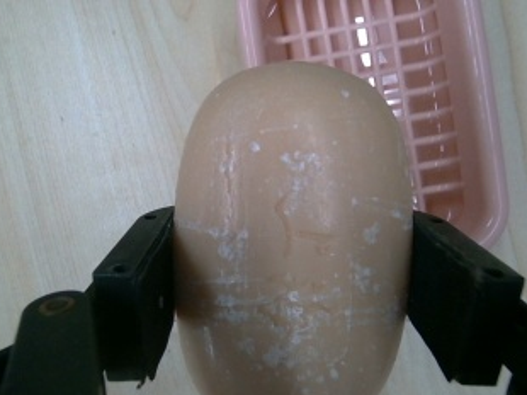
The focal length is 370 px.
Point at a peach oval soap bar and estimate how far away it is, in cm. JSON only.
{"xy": [293, 215], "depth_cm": 7.1}
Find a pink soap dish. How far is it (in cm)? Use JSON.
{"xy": [408, 45], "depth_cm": 14.0}
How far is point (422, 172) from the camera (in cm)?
14.2
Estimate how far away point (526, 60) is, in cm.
15.6
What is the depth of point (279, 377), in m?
0.074
